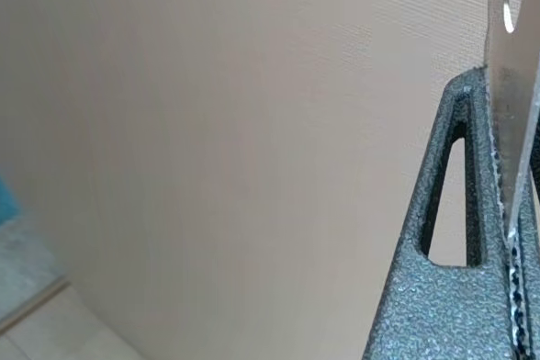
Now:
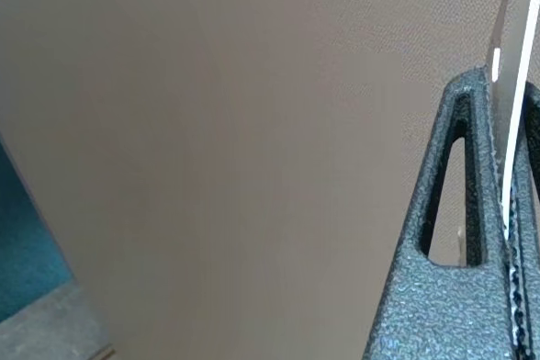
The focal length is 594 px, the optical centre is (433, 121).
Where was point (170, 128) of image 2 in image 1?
[85, 56]
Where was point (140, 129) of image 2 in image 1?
[58, 58]
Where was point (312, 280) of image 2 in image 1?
[236, 213]
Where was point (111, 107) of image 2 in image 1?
[27, 35]
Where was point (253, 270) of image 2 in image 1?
[181, 203]
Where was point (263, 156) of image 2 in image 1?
[176, 87]
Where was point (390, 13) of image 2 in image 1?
out of view
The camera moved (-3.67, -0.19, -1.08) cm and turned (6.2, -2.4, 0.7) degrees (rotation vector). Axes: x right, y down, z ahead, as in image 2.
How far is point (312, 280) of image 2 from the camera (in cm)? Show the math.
Match in image 1: (236, 213)
Lens distortion: small
With the camera's turn undone = (236, 213) rotated by (-6.2, 2.4, -0.7) degrees = (261, 281)
Parallax in x = 261 - 312 = -51 px
Pixels from centre = 261 - 433 = -172 px
Depth = (focal length * move right - pixels from centre * move ahead) / parallax = (594 * (-3.67) - (-172) * (-1.08)) / (-51) = (-2179.98 - 185.76) / (-51) = -2365.74 / (-51) = 46.4 cm
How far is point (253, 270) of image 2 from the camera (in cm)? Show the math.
Match in image 1: (181, 203)
Lens distortion: small
With the camera's turn undone = (181, 203) rotated by (-6.2, 2.4, -0.7) degrees = (206, 271)
Parallax in x = 206 - 253 = -47 px
Pixels from centre = 206 - 433 = -227 px
Depth = (focal length * move right - pixels from centre * move ahead) / parallax = (594 * (-3.67) - (-227) * (-1.08)) / (-47) = (-2179.98 - 245.16) / (-47) = -2425.14 / (-47) = 51.6 cm
